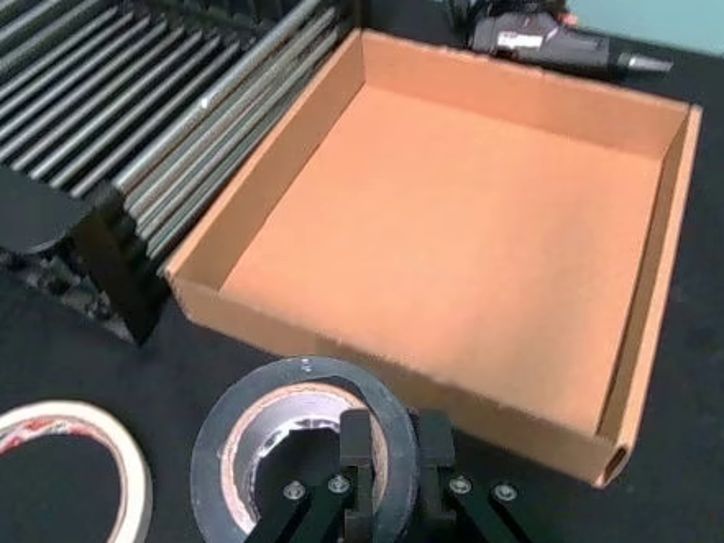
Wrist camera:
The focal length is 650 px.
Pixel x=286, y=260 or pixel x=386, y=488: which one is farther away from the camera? Pixel x=286, y=260.
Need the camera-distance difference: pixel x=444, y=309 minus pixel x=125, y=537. Roughly 6.3 centimeters.
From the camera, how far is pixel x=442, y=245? Roughly 33.2 centimeters.
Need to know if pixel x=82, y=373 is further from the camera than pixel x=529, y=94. No.
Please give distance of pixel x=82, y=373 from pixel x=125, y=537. Roughly 8.7 centimeters.
